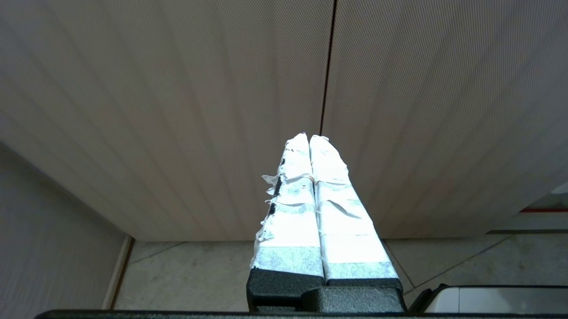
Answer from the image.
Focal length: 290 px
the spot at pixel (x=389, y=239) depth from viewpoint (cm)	73
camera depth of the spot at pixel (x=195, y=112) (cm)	34
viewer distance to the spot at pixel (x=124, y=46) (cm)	26
